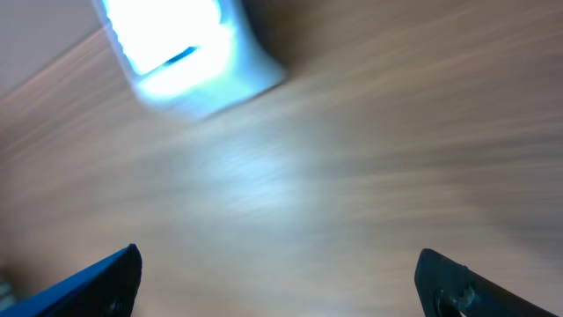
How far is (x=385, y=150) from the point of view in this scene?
0.653 feet

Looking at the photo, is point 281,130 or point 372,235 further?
point 281,130

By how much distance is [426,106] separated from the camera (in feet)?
0.609

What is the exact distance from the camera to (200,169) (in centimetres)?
28.8

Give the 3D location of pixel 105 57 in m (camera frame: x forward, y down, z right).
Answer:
(0.368, -0.130, -0.226)

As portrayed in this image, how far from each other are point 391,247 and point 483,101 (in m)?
0.110

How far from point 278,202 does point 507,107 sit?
169 millimetres

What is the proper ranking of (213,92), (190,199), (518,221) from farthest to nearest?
(190,199) > (213,92) > (518,221)

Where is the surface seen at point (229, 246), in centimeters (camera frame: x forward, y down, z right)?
(27.0, 8.4, -4.7)

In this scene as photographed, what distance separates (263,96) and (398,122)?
11.3cm

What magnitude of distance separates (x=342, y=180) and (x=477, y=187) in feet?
0.277

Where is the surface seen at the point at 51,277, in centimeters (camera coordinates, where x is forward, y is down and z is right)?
(46.1, 19.6, -37.1)

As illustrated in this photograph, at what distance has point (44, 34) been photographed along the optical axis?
0.389 metres

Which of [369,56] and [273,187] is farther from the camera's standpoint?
[273,187]

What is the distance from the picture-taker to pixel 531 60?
15.9 centimetres

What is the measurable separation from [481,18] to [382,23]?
0.191ft

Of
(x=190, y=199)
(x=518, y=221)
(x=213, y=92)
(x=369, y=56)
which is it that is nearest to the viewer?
(x=518, y=221)

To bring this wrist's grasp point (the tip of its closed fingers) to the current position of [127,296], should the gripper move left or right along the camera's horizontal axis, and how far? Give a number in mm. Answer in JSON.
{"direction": "left", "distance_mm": 46}

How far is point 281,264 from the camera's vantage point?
24.2cm

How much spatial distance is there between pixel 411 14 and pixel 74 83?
0.444 meters

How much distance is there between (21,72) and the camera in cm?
46.6

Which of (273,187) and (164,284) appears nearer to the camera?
(273,187)

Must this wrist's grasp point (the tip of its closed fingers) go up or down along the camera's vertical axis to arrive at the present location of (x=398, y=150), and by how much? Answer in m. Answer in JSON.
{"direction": "up", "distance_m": 0.040}

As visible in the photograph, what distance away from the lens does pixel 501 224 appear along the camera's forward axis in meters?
0.167

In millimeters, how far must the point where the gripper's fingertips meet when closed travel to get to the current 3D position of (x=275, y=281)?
167

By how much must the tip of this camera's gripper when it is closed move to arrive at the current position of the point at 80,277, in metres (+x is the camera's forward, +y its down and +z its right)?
(-0.025, -0.005, -0.049)

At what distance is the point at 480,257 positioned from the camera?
0.172m
